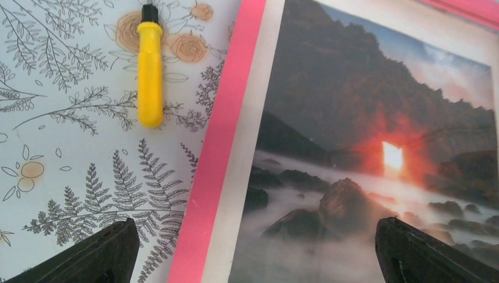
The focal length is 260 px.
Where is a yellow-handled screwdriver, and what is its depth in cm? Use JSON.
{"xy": [149, 68], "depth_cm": 18.7}
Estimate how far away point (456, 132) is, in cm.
25.8
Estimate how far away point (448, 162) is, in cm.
24.6
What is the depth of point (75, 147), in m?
0.178
